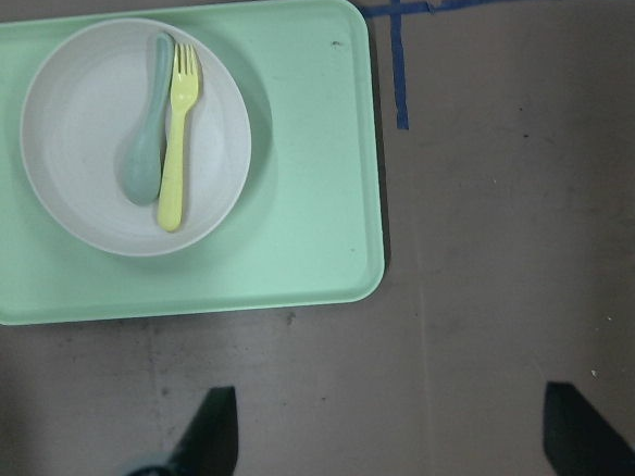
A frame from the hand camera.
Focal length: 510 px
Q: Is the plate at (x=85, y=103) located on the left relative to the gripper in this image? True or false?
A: true
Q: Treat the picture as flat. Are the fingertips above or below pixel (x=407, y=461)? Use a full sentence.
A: In the picture, the fingertips are above pixel (x=407, y=461).
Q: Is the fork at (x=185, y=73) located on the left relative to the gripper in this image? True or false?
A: true
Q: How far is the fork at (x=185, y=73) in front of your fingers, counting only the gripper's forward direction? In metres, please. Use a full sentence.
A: Projected onto the approach axis, the distance from the fingertips to the fork at (x=185, y=73) comes to 0.289 metres.
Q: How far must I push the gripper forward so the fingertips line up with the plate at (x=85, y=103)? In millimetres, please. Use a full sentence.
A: The fingertips would come level with the plate at (x=85, y=103) after a forward move of 294 millimetres.
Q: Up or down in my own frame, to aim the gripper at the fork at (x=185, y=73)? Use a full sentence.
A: In the gripper's own frame, the vertical direction toward the fork at (x=185, y=73) is up.
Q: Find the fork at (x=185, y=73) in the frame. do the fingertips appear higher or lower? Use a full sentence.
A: The fingertips are lower in the frame.
